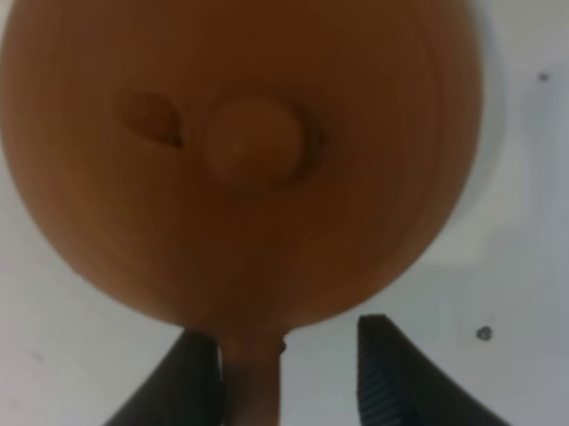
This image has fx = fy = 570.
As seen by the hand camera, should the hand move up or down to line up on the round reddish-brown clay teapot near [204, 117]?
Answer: up
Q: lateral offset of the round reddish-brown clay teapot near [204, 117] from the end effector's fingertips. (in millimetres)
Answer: left by 16
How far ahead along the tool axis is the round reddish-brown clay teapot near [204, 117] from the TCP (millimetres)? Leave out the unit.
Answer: 13
